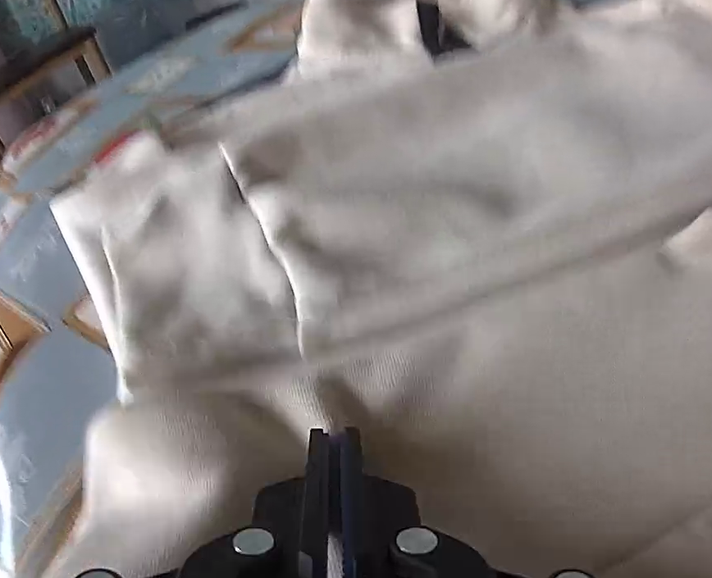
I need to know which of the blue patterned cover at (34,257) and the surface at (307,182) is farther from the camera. the blue patterned cover at (34,257)
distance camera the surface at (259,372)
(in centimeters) ~15.7 centimetres
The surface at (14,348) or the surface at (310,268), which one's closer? the surface at (310,268)
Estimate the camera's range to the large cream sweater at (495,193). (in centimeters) ~20.1 centimetres
